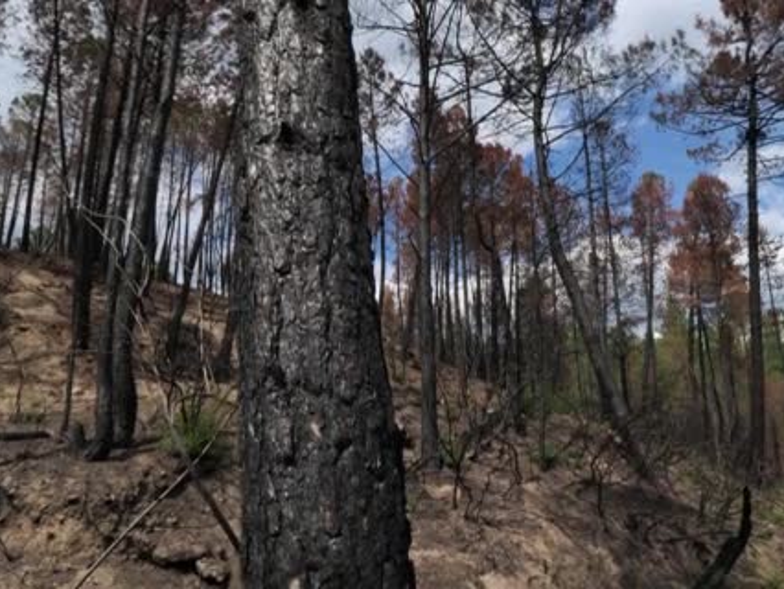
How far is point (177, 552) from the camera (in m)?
3.707
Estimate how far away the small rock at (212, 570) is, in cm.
361.3
